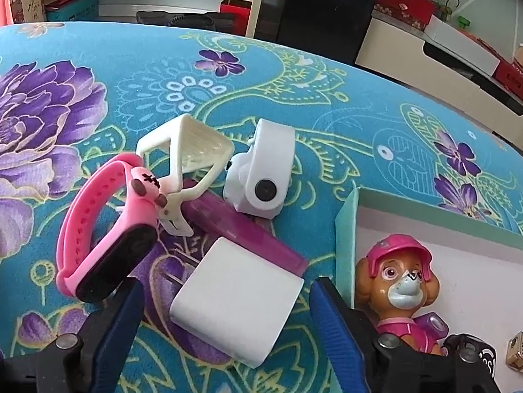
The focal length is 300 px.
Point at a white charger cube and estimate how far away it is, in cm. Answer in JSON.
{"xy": [237, 299], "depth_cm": 11.1}
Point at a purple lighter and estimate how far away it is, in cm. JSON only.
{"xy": [207, 212], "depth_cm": 15.3}
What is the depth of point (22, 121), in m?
0.18
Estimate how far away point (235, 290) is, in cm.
11.3
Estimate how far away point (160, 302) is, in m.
0.13
